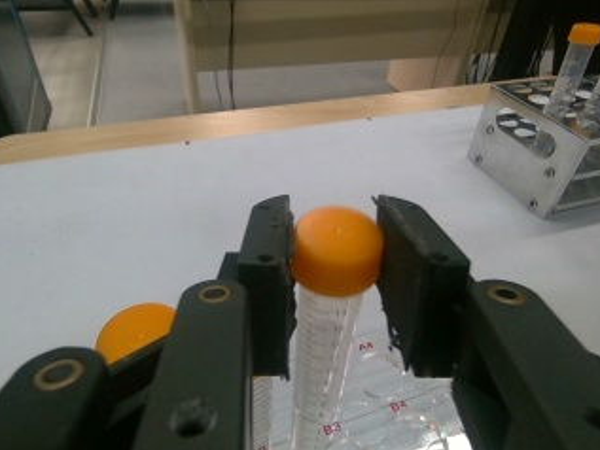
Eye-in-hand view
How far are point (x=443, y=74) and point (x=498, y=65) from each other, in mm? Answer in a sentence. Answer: Point (x=443, y=74) and point (x=498, y=65) sit about 316 mm from each other.
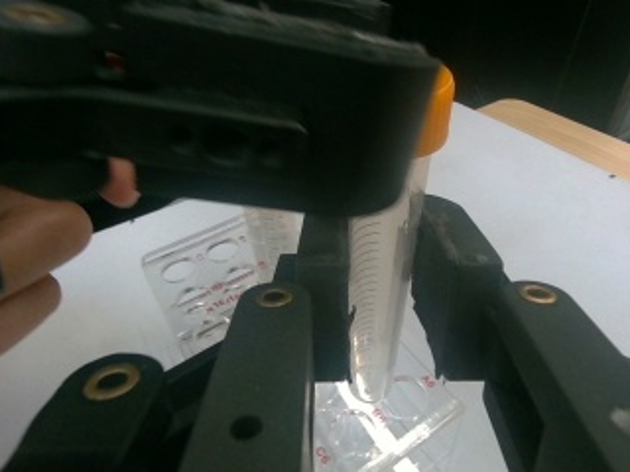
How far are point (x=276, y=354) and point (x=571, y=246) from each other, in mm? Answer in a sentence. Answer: Point (x=276, y=354) and point (x=571, y=246) sit about 307 mm from each other.
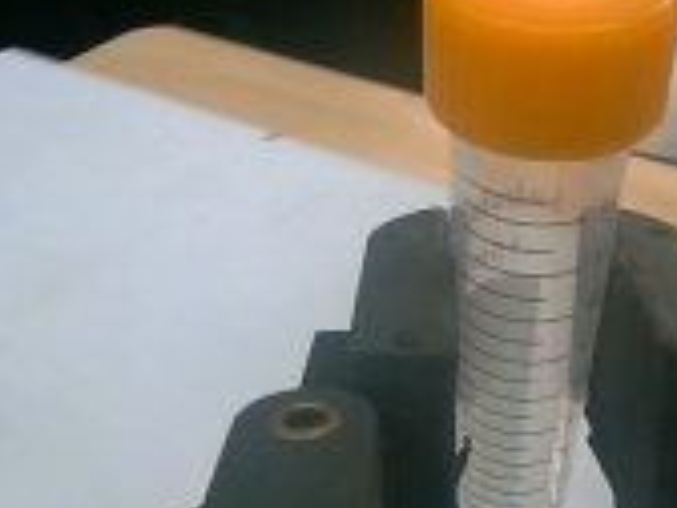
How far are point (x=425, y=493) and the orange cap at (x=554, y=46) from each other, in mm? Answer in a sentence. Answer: Point (x=425, y=493) and the orange cap at (x=554, y=46) sit about 40 mm from each other.
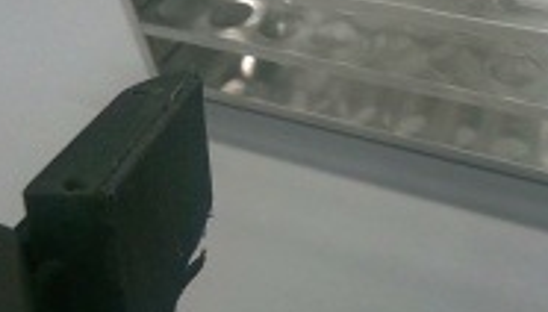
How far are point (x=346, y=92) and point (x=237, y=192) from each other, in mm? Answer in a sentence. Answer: Point (x=346, y=92) and point (x=237, y=192) sit about 60 mm from each other.
